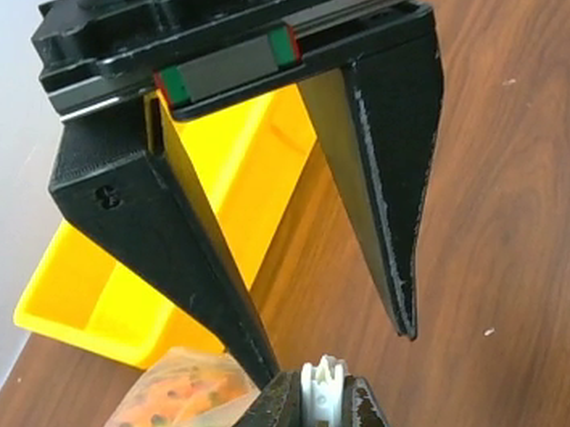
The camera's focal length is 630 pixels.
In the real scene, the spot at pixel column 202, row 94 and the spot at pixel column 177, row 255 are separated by 3.7 centimeters, point to point.
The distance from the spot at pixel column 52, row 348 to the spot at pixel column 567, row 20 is 53.5 centimeters.
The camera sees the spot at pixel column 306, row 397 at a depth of 12.8 centimeters.
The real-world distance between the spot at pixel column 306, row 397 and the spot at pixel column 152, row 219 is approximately 5.1 centimeters.
